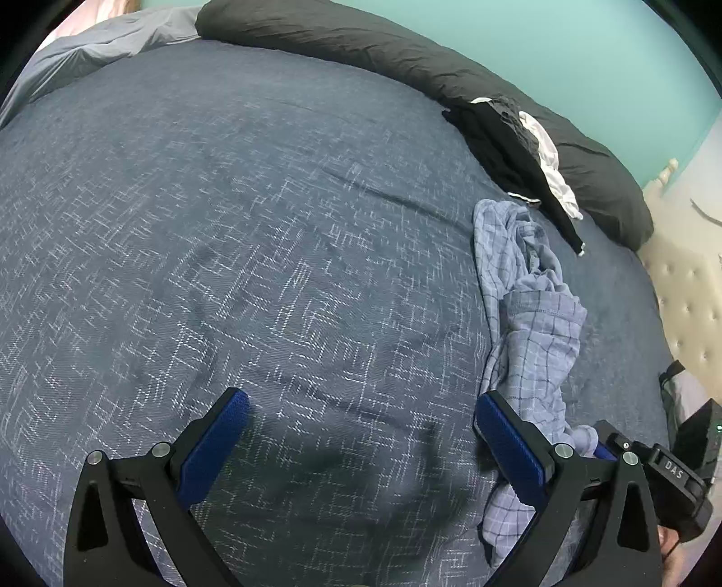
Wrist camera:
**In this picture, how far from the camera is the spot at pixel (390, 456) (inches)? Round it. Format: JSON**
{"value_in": 6}

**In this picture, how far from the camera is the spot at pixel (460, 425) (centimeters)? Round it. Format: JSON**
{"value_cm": 16}

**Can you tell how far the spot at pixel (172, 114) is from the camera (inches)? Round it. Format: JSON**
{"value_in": 8}

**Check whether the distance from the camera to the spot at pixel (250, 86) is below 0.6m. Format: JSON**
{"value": true}

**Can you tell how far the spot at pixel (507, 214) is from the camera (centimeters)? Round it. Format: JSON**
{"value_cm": 30}

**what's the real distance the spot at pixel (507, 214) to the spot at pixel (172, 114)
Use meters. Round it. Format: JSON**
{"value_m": 0.43}

